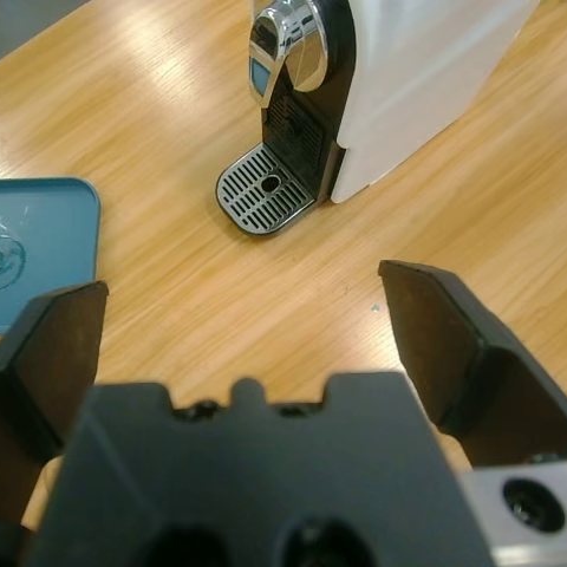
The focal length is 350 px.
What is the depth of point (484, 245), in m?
0.344
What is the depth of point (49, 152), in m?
0.398
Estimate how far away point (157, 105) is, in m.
0.401
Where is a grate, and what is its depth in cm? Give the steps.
Pixel: (259, 194)
Edge pixels: (232, 165), (288, 224)
Size in pixels = sqrt((288 - 232)^2 + (224 - 165)^2) = 81 px
Physical size ≈ 8.3 cm
Depth = focal length * physical size / size in pixels = 350 * 8.3 / 81 = 35.9 cm
